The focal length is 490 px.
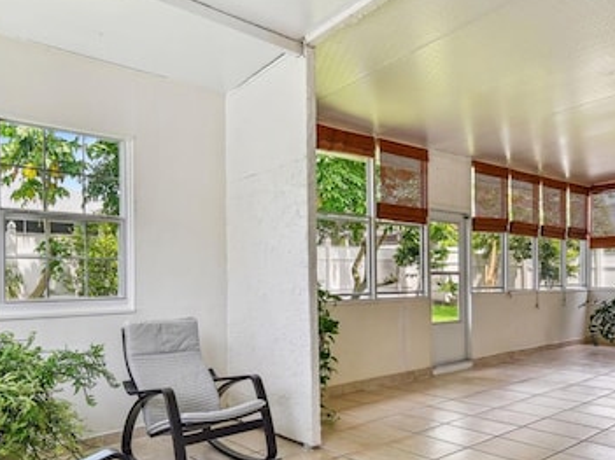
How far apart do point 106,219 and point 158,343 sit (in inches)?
40.9

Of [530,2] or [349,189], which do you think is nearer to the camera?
[530,2]

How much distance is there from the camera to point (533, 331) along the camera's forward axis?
8006 millimetres

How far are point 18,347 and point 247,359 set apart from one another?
6.58 ft

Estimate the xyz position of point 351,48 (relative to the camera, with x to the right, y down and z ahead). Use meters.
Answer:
(0.27, -1.27, 3.71)

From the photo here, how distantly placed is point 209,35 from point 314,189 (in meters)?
1.26

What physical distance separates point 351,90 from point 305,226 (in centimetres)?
157

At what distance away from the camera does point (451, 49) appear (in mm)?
3812

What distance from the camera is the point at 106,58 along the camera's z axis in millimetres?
3532

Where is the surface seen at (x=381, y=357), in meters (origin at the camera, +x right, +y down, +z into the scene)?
(0.77, 1.43, 5.49)

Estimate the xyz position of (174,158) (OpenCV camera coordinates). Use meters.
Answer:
(-1.10, -0.57, 3.91)

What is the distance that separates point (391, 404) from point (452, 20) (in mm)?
3212

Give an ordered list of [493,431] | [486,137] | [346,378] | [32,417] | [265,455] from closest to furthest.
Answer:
1. [32,417]
2. [265,455]
3. [493,431]
4. [346,378]
5. [486,137]

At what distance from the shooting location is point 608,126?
5963 millimetres

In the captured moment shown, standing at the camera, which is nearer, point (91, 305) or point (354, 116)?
point (91, 305)

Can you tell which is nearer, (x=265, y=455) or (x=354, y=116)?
(x=265, y=455)

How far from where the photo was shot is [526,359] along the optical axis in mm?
7452

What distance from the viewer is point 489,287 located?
726 centimetres

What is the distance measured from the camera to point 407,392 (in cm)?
517

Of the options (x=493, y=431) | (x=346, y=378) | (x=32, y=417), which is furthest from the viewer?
(x=346, y=378)

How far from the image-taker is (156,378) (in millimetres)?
3055

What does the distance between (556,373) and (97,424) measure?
18.1ft

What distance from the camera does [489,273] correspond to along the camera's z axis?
7280 mm
